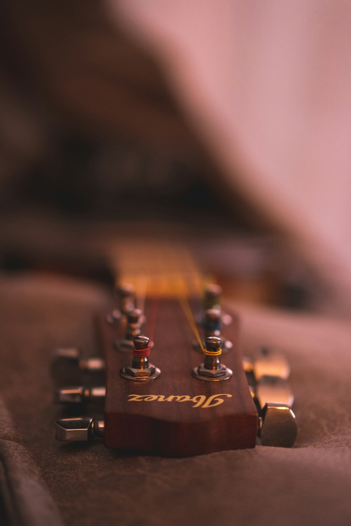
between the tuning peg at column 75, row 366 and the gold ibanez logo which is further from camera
the tuning peg
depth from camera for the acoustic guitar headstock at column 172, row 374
around 13.6in
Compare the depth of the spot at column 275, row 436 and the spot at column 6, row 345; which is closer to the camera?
the spot at column 275, row 436
